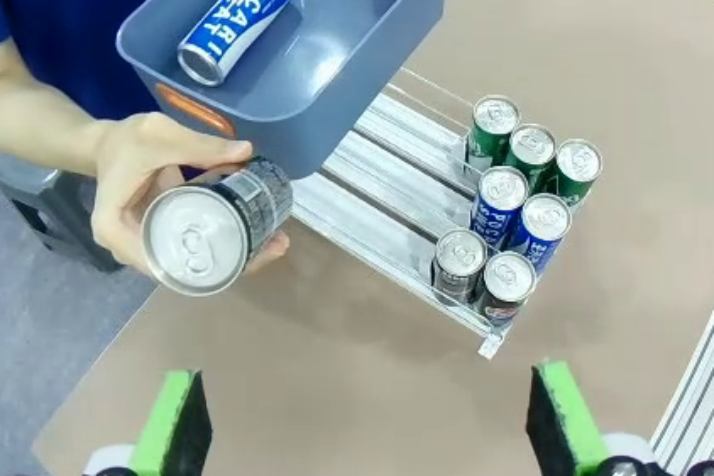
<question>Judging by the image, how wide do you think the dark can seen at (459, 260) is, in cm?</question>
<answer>4.6 centimeters</answer>
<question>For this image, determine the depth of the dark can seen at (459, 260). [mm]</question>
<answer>600 millimeters</answer>
